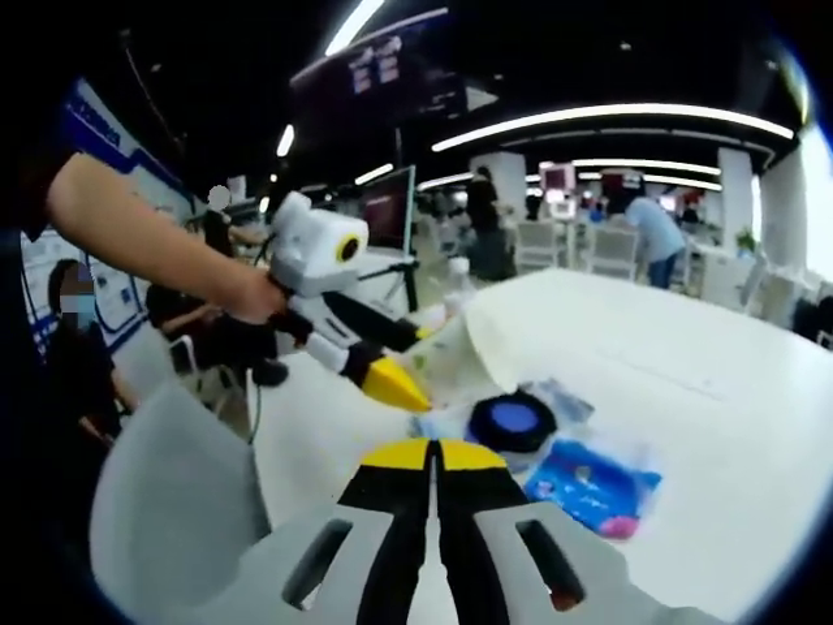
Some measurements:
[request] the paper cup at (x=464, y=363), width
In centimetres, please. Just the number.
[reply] 6.7
